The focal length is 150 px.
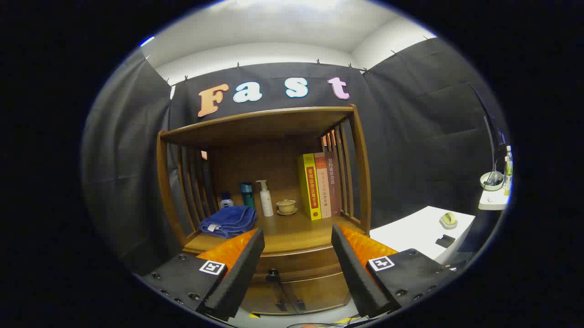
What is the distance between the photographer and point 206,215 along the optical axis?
509 millimetres

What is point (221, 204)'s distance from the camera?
595mm

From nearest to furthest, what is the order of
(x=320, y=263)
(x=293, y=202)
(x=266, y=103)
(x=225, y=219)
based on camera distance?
(x=320, y=263), (x=225, y=219), (x=293, y=202), (x=266, y=103)

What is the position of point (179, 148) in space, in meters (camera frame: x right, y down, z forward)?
(-0.418, -0.087, 0.406)

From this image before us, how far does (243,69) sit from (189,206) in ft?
4.742

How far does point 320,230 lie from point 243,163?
484mm

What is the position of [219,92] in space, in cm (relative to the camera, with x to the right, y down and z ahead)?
(-67.6, -78.1, 101.9)

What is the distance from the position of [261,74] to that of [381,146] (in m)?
1.311

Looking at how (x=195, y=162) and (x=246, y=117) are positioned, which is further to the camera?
(x=195, y=162)

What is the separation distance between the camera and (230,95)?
3.401 ft

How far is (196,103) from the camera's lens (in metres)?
0.971

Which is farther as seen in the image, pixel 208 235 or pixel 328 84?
pixel 328 84

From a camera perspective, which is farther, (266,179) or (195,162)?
(266,179)

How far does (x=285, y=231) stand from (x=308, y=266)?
0.160 meters

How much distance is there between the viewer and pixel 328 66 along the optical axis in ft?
4.031

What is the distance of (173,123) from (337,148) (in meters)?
1.300

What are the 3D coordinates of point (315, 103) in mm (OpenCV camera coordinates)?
(167, -653, 1158)

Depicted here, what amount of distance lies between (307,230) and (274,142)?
0.471 metres

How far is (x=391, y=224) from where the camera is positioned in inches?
26.22

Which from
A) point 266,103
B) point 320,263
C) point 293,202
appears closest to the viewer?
point 320,263

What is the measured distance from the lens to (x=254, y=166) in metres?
0.684

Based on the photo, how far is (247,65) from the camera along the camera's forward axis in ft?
3.537

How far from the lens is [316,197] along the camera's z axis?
0.528m
